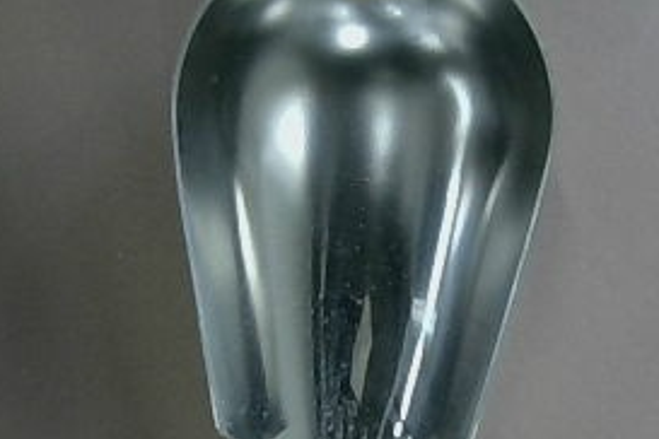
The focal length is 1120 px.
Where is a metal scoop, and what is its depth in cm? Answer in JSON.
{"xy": [363, 107], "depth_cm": 29.4}
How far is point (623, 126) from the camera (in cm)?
32.7
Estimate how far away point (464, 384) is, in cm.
30.4
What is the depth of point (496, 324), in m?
0.302
